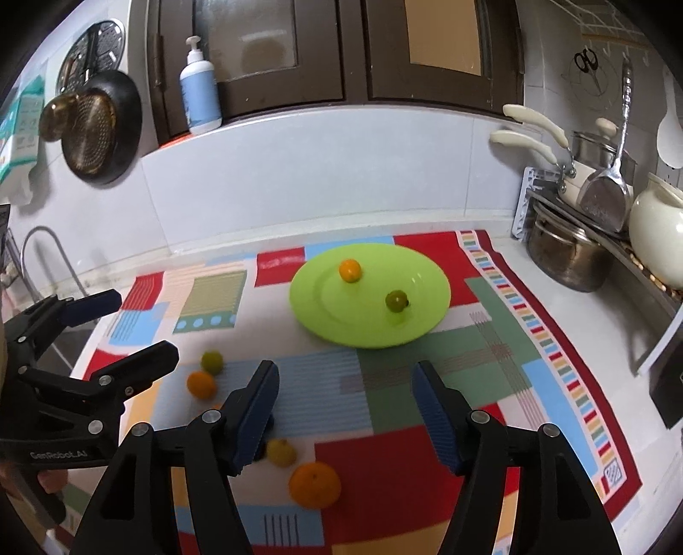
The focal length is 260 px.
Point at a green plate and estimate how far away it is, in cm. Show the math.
Pixel: (349, 315)
Endpoints: (289, 295), (450, 295)
Apparent size = 450 - 289 = 161 px
Actual size: about 20.8 cm
Depth = focal length * actual size / apparent size = 260 * 20.8 / 161 = 33.6 cm
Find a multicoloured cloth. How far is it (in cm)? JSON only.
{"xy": [345, 407], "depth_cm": 23.4}
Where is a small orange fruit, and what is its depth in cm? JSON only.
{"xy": [349, 268], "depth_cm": 36.7}
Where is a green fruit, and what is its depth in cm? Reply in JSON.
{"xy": [397, 299], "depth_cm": 31.2}
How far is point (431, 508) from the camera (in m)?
0.150
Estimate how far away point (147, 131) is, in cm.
29.8
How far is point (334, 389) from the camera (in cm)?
25.0
